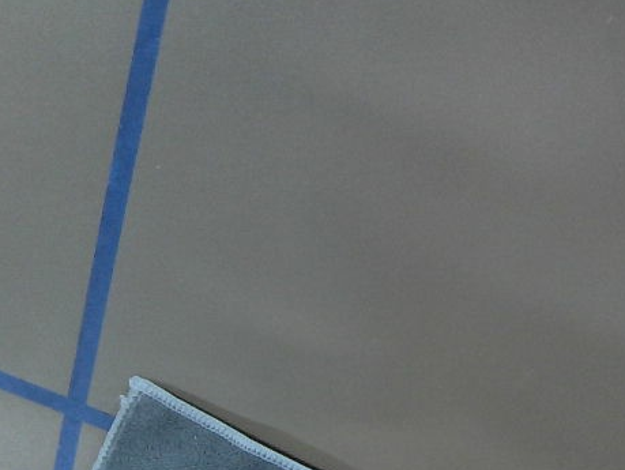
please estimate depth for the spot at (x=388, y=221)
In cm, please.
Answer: 25.6
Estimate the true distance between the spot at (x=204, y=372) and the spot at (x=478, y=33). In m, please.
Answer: 0.189
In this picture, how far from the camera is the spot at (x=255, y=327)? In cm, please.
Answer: 28.3
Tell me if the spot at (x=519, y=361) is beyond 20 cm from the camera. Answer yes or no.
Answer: yes
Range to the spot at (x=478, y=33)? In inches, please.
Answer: 9.1
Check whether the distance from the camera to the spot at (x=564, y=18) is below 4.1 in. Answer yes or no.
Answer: no
